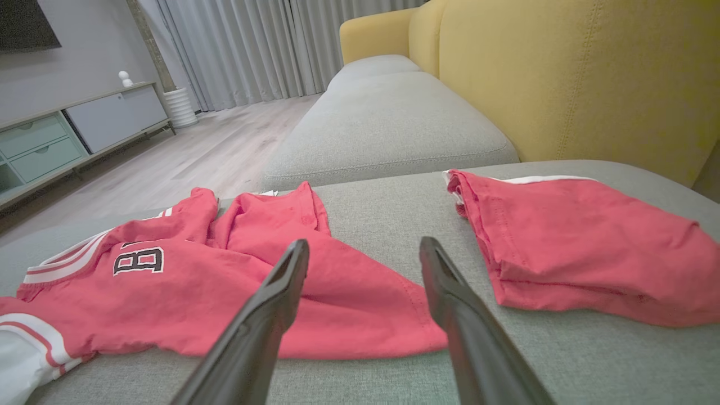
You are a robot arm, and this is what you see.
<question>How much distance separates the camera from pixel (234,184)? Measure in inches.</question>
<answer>56.4 inches.</answer>
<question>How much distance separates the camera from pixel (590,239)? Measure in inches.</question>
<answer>7.2 inches.</answer>
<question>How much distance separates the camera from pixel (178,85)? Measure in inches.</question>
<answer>122.2 inches.</answer>
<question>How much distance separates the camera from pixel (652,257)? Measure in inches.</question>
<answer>6.6 inches.</answer>
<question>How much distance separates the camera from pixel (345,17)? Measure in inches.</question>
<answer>116.2 inches.</answer>
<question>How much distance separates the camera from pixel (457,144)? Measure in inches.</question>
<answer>21.7 inches.</answer>
